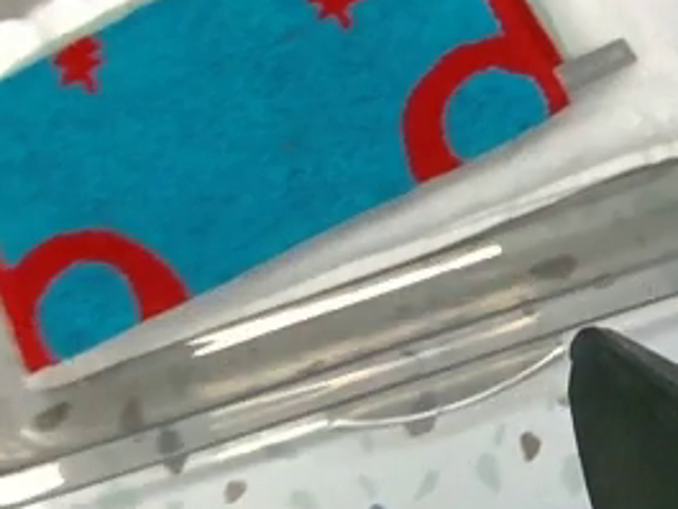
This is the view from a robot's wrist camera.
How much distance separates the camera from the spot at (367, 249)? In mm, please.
456 millimeters
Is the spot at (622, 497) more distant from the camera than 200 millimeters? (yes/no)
no
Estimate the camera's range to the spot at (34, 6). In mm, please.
513 millimeters
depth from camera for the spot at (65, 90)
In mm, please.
440 millimeters
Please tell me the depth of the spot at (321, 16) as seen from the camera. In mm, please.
443 millimeters
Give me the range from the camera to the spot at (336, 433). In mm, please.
462 millimeters
